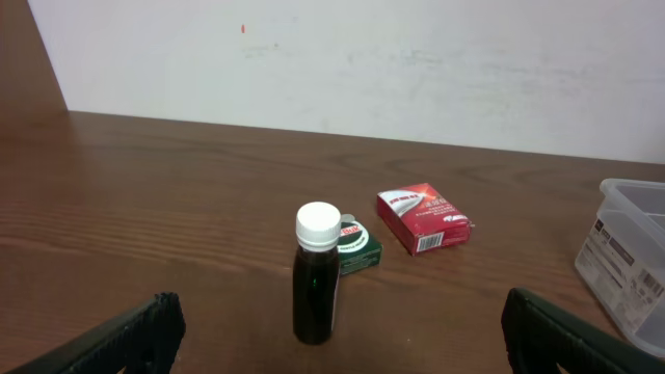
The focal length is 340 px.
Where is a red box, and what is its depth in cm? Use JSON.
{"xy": [430, 226], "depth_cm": 34.9}
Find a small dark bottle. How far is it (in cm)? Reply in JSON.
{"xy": [317, 219], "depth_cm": 21.4}
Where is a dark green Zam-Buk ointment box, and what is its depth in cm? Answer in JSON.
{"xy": [358, 247], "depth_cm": 32.3}
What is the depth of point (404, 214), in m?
0.365
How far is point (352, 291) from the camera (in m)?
0.310
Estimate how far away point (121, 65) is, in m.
0.580
